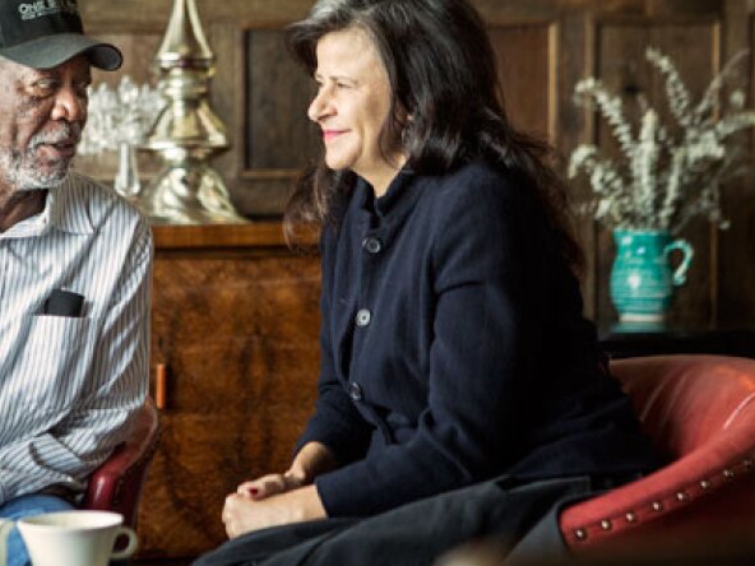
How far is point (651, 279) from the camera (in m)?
3.947
